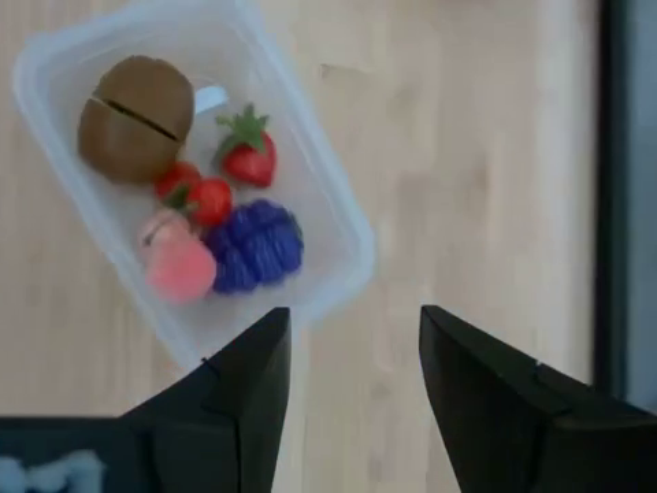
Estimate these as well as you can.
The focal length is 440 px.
Is the target, the brown round kiwi-like fruit at [137, 115], left or right of where the fingers are?
(1) left (2) right
(1)
How far to the left or right of where the gripper is pointing is the red toy strawberry at [247, 151]?
(1) right 46 mm (2) left 46 mm
(2)
How far must I push the gripper forward so the fingertips line up with the red toy strawberry at [247, 151]?
(1) 78 mm (2) 152 mm
(2)
From this vantage point, how far off is the brown round kiwi-like fruit at [137, 115]?
(1) 109 mm (2) 390 mm (3) 207 mm (4) 738 mm
(3)
Vertical misalignment, gripper frame, to the red toy strawberry at [247, 151]: how much and which way?
(1) down 21 mm (2) up 21 mm
(2)
